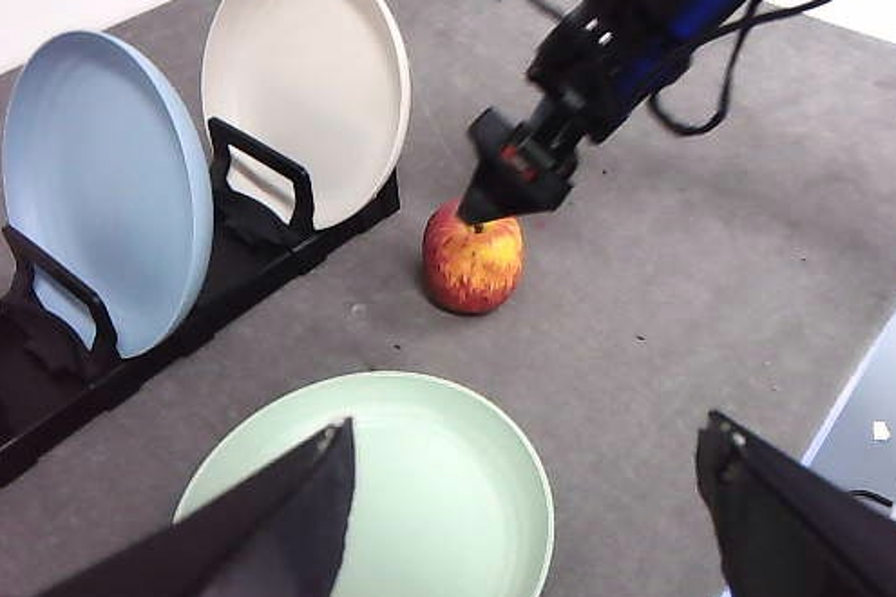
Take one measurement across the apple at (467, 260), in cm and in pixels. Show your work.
True span ≈ 6.9 cm
Endpoints: (422, 248), (522, 276)
Apparent span = √((522 − 422)² + (276 − 248)²) = 104 px
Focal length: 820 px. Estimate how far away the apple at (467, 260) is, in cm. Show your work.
Distance = focal length × true span ÷ apparent span = 820 × 6.9 ÷ 104 = 54.4 cm
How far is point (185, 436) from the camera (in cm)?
50.0
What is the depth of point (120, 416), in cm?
51.2
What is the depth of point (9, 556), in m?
0.453
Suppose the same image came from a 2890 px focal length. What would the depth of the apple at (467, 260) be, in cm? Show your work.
Distance = focal length × true span ÷ apparent span = 2890 × 6.9 ÷ 104 = 191.7 cm
